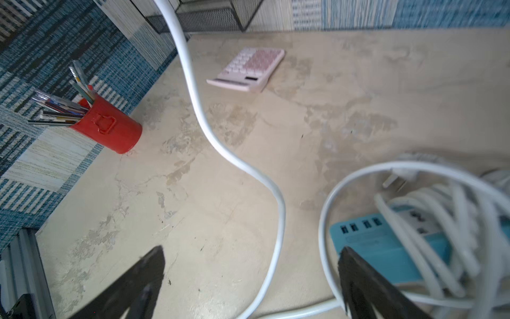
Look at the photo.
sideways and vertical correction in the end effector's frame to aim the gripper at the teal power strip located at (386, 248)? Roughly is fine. Right by 11cm, down by 4cm
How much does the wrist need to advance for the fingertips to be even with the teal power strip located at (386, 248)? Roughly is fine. 4cm
